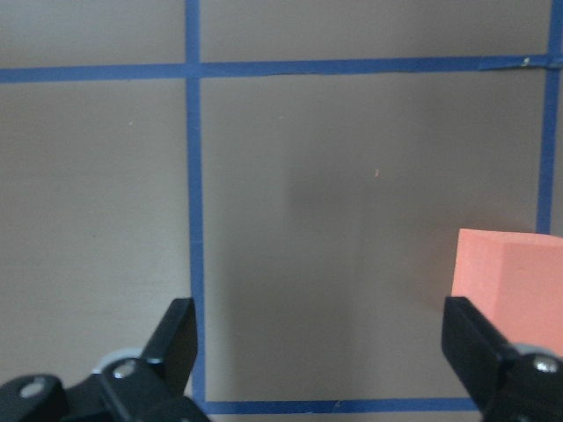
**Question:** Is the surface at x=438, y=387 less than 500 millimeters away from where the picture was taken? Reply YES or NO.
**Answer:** YES.

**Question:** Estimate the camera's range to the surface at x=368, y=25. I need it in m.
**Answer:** It's roughly 0.275 meters from the lens.

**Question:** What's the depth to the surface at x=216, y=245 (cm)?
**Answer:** Roughly 29.1 centimeters.

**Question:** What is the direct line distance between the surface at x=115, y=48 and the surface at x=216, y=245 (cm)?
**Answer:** 15.2 centimeters

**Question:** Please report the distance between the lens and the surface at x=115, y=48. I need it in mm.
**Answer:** Looks like 280 millimeters.

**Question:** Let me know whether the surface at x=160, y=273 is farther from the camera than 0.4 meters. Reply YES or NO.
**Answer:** NO.

